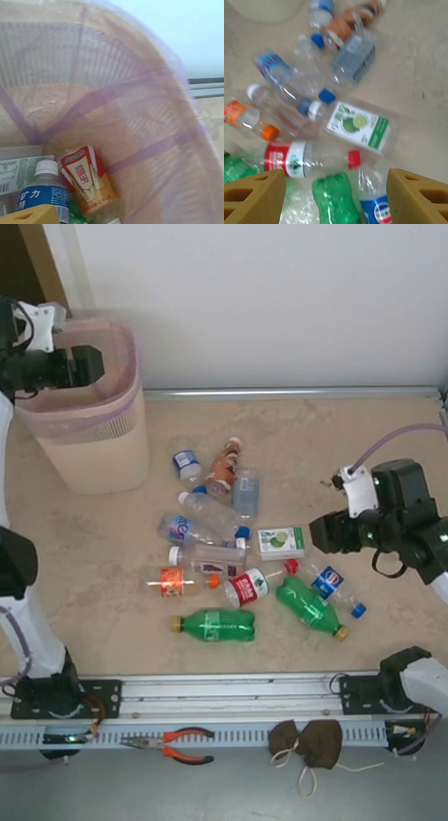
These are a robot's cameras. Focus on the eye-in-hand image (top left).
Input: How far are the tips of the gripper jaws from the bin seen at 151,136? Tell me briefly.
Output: Straight-line range from the fingertips to the bin seen at 151,136: 13.7 cm.
